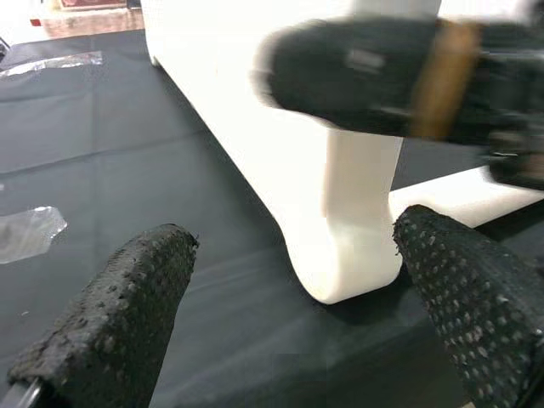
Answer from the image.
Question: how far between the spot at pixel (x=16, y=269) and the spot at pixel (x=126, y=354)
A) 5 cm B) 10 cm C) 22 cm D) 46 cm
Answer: C

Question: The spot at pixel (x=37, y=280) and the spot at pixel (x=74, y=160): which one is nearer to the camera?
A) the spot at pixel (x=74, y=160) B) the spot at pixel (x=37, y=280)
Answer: B

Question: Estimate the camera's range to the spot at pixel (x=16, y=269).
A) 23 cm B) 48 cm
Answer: A

